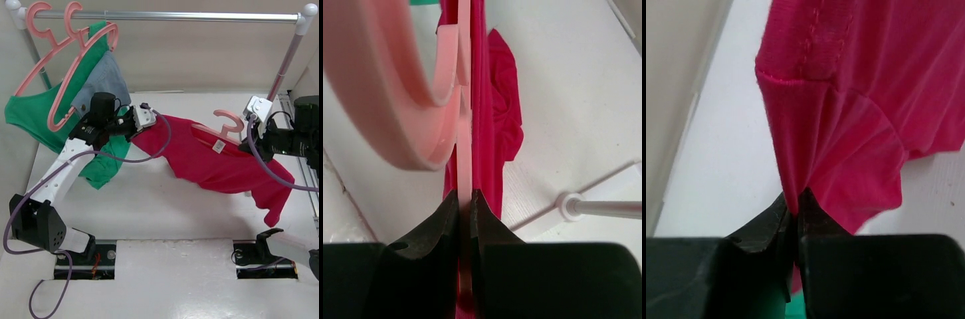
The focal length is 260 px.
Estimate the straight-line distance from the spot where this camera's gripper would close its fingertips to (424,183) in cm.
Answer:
36.5

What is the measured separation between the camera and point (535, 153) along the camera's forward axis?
0.540m

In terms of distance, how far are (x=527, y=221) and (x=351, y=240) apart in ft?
1.084

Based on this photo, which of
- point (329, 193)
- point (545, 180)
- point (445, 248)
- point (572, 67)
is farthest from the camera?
point (572, 67)

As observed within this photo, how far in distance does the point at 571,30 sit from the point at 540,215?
0.414m

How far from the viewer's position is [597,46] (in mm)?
596

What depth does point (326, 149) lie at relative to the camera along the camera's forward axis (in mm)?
476

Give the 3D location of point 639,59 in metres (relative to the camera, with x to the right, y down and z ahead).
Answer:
(0.362, -0.229, 0.609)

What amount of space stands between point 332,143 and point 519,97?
376mm

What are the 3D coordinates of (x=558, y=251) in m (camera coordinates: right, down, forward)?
(0.010, 0.012, 0.033)

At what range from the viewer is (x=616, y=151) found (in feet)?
1.869

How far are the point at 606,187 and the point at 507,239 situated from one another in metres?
0.520

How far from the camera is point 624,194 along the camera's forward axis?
55.7 cm

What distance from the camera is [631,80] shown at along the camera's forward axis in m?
0.599

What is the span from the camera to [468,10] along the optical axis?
0.488 feet

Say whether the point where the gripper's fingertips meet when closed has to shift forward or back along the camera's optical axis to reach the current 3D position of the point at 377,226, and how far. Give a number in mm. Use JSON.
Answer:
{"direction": "forward", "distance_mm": 326}

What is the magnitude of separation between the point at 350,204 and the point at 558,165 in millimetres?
411

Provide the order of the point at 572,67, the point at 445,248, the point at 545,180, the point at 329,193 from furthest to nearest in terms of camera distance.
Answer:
the point at 572,67 > the point at 545,180 > the point at 329,193 > the point at 445,248

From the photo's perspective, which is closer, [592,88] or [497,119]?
[497,119]

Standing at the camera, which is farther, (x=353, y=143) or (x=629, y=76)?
(x=629, y=76)

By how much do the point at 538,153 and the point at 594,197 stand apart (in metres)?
0.142

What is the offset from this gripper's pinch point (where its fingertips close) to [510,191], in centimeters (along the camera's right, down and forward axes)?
(6.3, 4.2, 37.3)

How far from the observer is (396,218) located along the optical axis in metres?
0.482

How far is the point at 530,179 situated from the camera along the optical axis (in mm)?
532

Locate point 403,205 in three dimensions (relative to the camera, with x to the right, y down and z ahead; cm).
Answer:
(-14.8, 8.6, 48.6)

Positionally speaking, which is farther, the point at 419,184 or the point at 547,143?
the point at 547,143

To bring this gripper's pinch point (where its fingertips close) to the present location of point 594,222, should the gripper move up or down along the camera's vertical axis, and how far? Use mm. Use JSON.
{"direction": "down", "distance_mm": 110}
